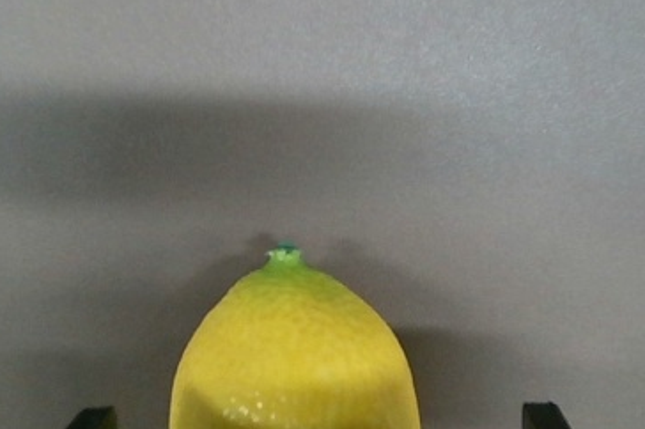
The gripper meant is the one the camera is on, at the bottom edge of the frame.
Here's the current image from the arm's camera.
Q: lateral delta fingertips to the lemon at column 296, row 422
Measure in inches. Tell me briefly.
A: I'd say 0.2 inches to the left.
Q: Depth estimate for the lemon at column 296, row 422, please. Measure in inches. Tell me briefly.
A: Around 5.8 inches.
